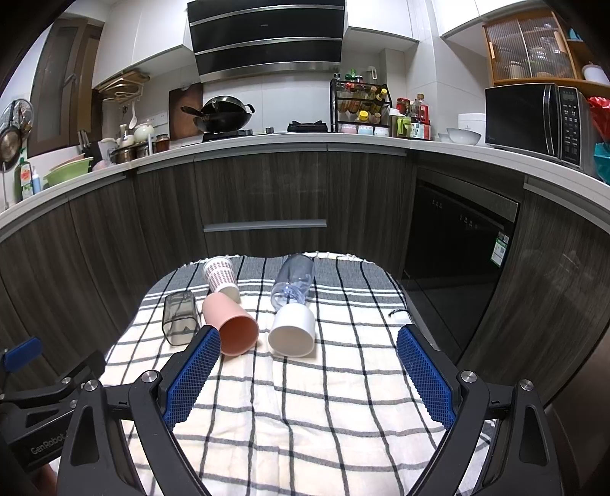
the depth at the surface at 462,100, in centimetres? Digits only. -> 78.7
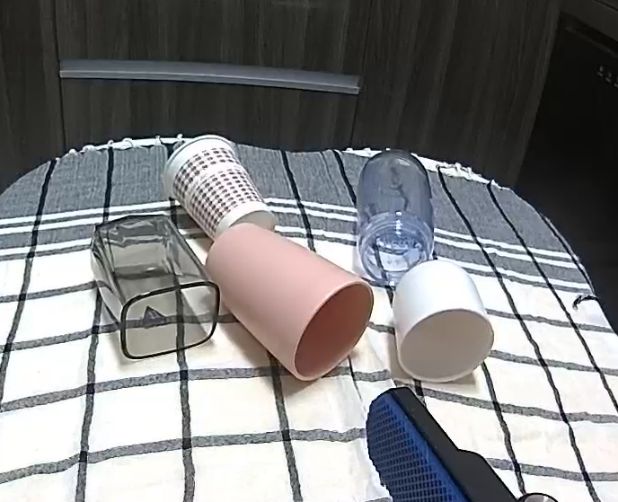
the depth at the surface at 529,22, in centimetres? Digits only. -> 101.9
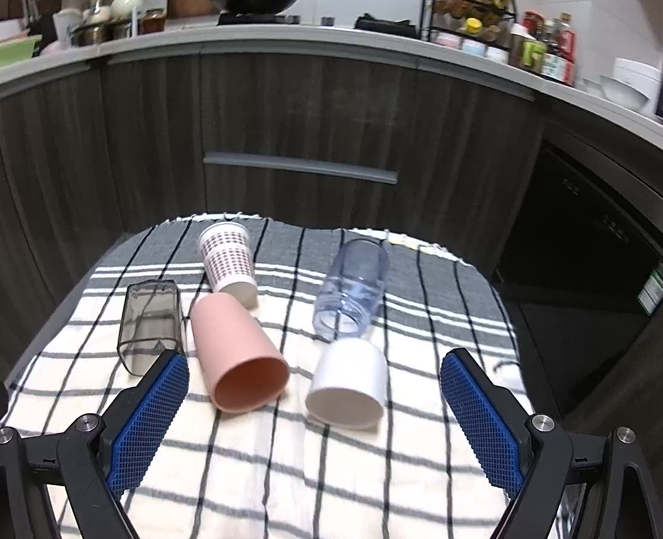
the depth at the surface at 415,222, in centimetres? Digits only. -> 102.2
